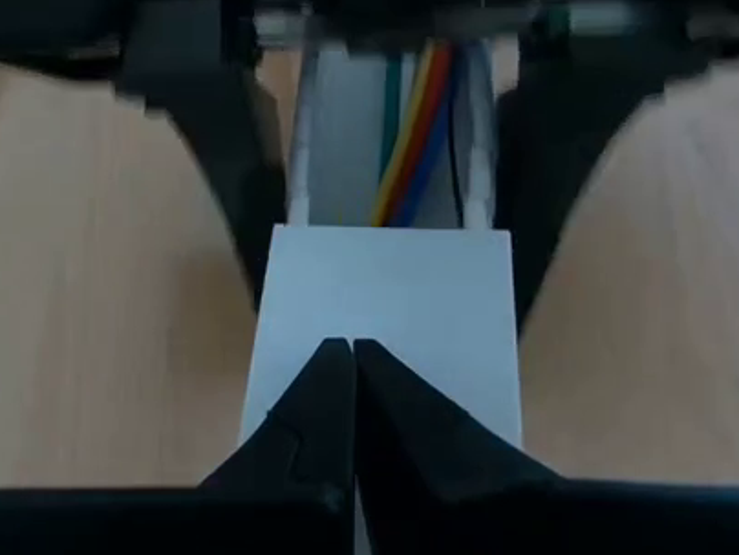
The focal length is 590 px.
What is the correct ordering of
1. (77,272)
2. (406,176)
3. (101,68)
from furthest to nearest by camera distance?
1. (77,272)
2. (406,176)
3. (101,68)

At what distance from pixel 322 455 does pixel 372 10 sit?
9.3 centimetres

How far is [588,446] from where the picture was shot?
0.479 feet

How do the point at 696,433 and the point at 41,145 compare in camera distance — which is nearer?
the point at 696,433

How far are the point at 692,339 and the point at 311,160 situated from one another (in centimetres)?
10.3

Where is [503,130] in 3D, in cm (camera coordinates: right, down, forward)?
(3.0, -3.4, 14.3)

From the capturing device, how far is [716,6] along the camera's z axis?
11.7cm

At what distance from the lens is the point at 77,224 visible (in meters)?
0.185

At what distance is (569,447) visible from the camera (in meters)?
0.146

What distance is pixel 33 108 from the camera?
0.211 meters

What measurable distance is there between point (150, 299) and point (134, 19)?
0.083 m

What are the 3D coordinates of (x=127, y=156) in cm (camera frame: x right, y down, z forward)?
(-8.4, -4.2, 19.7)

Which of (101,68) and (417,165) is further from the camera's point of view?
(417,165)

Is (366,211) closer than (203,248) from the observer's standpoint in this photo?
Yes

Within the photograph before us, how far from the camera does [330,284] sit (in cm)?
12.0

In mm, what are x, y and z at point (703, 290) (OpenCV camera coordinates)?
(84, 3, 165)

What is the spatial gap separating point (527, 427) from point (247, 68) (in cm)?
10.4

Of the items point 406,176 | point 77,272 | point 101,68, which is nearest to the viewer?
point 101,68

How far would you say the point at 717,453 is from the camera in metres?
0.144

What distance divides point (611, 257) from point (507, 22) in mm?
73

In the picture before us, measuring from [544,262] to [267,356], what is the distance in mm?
71

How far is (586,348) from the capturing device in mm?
158

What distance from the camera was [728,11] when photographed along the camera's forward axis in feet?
0.378
